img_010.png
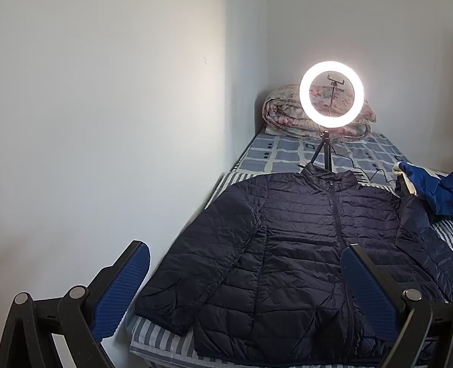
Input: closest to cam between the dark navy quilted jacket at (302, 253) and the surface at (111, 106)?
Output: The surface at (111, 106)
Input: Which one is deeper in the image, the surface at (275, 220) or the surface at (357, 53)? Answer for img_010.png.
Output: The surface at (357, 53)
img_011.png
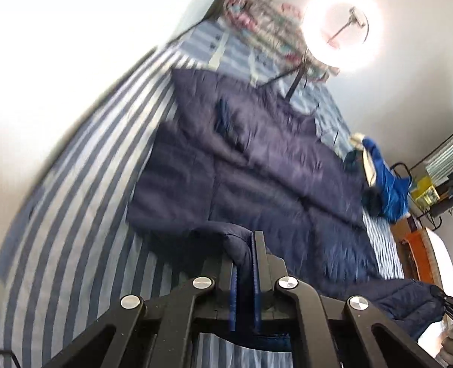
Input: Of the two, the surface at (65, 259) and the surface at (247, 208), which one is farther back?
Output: The surface at (247, 208)
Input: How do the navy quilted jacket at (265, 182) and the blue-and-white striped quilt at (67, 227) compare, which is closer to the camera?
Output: The blue-and-white striped quilt
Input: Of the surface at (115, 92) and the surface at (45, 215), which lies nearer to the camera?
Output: The surface at (45, 215)
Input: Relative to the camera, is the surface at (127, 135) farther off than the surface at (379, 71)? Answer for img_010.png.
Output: No
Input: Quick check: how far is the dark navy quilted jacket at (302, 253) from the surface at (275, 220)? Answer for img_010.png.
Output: Around 154 millimetres
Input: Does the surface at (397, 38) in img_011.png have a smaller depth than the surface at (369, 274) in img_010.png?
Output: No
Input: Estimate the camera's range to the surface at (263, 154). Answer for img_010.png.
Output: Around 1208 millimetres
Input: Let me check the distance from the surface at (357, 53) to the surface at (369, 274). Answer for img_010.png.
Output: Around 1948 millimetres
